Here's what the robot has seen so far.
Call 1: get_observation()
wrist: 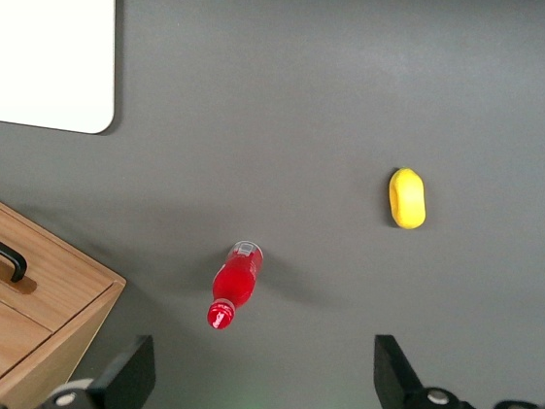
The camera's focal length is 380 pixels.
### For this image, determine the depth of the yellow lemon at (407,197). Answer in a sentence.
Measured from the camera, the yellow lemon at (407,197) is 0.497 m away.

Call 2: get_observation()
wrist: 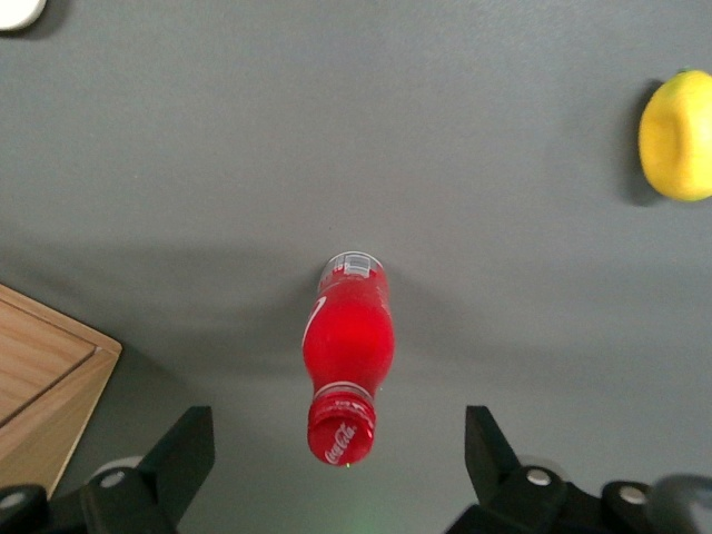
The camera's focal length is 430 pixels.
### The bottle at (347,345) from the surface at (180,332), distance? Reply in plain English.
Straight-line distance, the bottle at (347,345) to the surface at (180,332): 0.200 m.

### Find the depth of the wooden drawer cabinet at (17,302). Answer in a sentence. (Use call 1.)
The wooden drawer cabinet at (17,302) is at a depth of 0.449 m.

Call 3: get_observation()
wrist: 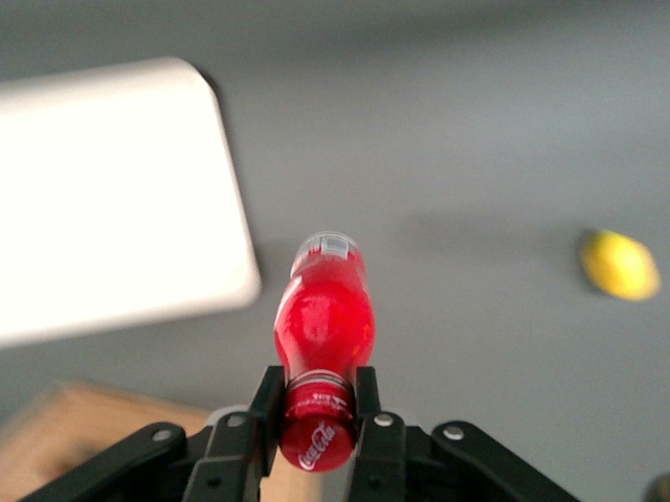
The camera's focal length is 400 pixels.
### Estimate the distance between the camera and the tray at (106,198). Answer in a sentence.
The tray at (106,198) is at a depth of 0.448 m.

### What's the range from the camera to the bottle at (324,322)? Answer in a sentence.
The distance between the lens and the bottle at (324,322) is 0.175 m.

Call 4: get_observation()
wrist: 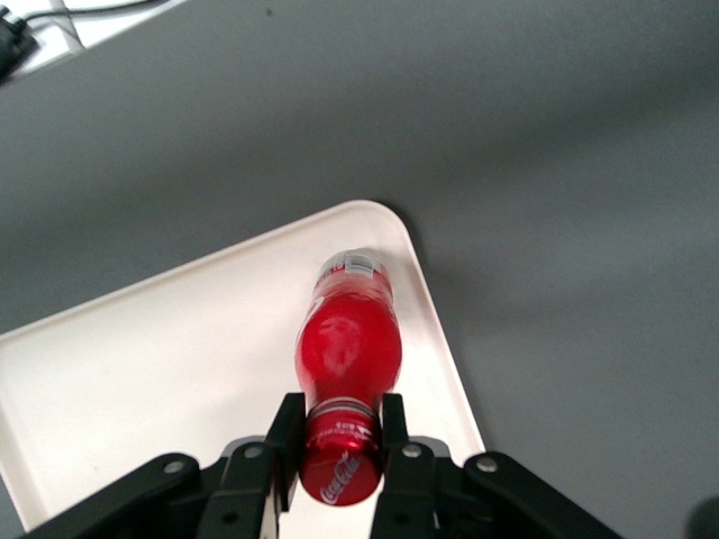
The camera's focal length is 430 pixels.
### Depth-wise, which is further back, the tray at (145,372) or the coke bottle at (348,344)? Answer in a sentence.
Of the pair the tray at (145,372) and the coke bottle at (348,344), the one farther out is the tray.

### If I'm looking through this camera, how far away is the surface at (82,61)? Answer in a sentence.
From where the picture was taken, the surface at (82,61) is about 0.311 m away.

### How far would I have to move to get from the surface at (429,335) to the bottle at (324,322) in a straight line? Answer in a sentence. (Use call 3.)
The distance of the surface at (429,335) from the bottle at (324,322) is about 0.377 m.

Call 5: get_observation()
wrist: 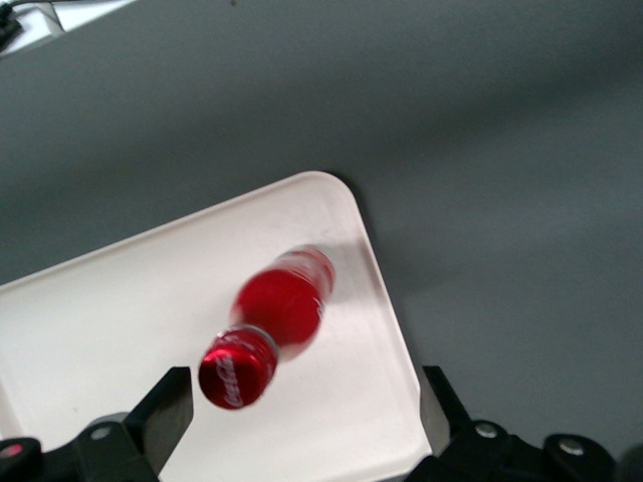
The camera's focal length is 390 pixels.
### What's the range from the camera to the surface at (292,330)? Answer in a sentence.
The photo places the surface at (292,330) at a depth of 0.196 m.

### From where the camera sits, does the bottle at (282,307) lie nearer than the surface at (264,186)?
yes

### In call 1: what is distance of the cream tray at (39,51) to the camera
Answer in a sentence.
The estimated depth of the cream tray at (39,51) from the camera is 0.529 m.

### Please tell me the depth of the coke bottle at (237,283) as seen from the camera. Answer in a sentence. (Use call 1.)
The range from the camera to the coke bottle at (237,283) is 0.458 m.

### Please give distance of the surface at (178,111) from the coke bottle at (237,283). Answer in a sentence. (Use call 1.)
Measured point to point, the surface at (178,111) and the coke bottle at (237,283) are 0.258 m apart.

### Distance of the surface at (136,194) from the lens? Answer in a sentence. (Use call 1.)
From the lens, the surface at (136,194) is about 0.569 m away.

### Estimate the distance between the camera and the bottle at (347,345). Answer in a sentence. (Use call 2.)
The bottle at (347,345) appears at a camera distance of 0.207 m.

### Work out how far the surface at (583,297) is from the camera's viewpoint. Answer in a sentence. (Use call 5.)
The camera sees the surface at (583,297) at a depth of 0.309 m.

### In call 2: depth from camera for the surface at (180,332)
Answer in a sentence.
In camera coordinates, the surface at (180,332) has a depth of 0.348 m.

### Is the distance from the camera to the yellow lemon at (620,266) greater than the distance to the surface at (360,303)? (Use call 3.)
yes

